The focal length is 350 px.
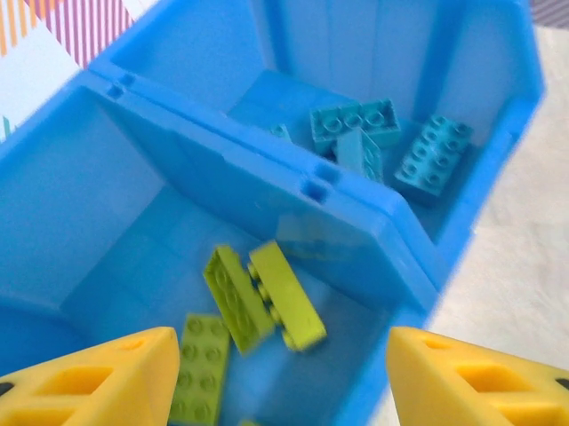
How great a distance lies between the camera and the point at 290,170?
0.503 ft

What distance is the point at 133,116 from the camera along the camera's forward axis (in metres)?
0.19

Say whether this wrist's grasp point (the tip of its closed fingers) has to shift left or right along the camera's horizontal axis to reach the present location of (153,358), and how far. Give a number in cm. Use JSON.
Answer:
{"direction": "left", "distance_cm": 2.9}

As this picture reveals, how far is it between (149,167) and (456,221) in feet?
0.72

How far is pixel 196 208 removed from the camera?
283 millimetres

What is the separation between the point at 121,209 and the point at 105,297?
68mm

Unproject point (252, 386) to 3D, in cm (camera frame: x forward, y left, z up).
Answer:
(21.7, 1.7, -10.8)

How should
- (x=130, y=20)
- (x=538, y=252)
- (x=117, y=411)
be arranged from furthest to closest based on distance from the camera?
(x=130, y=20) → (x=538, y=252) → (x=117, y=411)

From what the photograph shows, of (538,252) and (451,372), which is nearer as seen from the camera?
(451,372)

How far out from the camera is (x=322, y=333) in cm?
20.1

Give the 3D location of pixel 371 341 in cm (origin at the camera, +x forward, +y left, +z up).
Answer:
(21.6, -5.7, -7.9)

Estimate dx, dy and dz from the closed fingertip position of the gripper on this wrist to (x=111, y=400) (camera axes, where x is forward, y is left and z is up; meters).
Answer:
(-0.034, 0.029, 0.003)

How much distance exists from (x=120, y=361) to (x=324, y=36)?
27.1 centimetres

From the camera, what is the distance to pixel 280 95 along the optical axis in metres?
0.32

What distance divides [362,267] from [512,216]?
142 millimetres

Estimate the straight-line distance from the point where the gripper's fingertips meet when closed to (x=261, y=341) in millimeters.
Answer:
144

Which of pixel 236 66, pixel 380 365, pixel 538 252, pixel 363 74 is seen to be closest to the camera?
pixel 380 365

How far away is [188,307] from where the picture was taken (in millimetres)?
248

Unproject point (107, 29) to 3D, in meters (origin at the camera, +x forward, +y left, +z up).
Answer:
(0.374, 0.187, 0.200)

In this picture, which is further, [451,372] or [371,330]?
[371,330]

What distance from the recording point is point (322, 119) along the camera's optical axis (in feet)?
0.92

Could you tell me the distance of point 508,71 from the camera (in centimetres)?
21.0

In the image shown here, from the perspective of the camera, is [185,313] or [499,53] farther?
[185,313]

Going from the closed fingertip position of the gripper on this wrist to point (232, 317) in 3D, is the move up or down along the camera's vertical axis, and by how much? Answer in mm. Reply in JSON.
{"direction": "down", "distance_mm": 31}

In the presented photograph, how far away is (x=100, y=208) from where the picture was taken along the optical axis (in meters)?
0.25

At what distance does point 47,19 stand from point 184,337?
31.7 centimetres

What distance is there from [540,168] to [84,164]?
0.32 meters
